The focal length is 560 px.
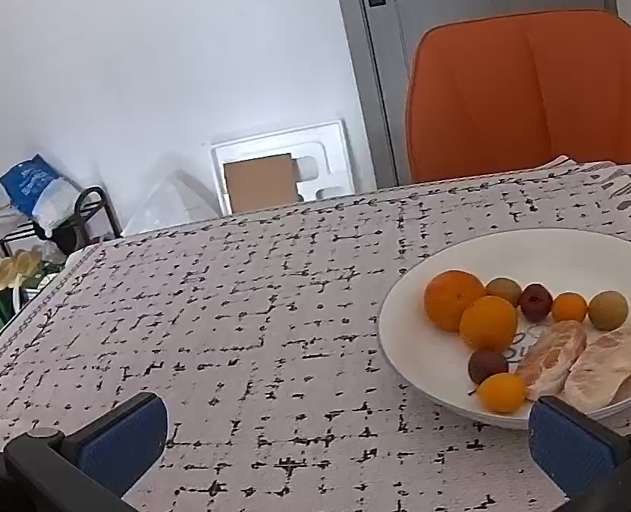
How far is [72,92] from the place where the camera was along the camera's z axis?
1904 millimetres

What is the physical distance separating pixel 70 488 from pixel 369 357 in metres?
0.331

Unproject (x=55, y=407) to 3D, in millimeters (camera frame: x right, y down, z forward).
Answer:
(-212, 121, 414)

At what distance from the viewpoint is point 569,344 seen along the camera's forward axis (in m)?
0.308

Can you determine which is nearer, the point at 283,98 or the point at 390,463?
the point at 390,463

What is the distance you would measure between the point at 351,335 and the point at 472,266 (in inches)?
4.13

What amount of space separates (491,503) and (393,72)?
1.652m

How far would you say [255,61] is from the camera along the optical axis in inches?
70.59

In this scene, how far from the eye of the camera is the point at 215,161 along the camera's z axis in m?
1.939

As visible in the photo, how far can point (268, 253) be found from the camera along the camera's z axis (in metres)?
0.573

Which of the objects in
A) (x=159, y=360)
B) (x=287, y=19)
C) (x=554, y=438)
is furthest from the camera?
(x=287, y=19)

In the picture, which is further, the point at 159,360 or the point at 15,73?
the point at 15,73

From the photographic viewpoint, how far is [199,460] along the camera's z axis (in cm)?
33.6

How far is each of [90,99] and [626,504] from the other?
2130 millimetres

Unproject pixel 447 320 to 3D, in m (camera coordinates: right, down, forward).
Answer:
(0.088, 0.043, 0.370)

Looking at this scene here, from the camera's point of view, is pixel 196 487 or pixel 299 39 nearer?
pixel 196 487

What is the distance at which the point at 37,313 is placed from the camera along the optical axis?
579mm

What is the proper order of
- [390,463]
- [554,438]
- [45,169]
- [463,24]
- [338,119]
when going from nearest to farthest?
1. [554,438]
2. [390,463]
3. [463,24]
4. [338,119]
5. [45,169]

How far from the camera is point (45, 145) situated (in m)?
2.015

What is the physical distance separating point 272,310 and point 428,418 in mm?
184

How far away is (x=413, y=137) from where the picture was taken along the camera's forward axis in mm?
792

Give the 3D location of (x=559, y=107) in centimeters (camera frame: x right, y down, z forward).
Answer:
(39.2, -24.3, 83.4)

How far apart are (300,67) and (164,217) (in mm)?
667
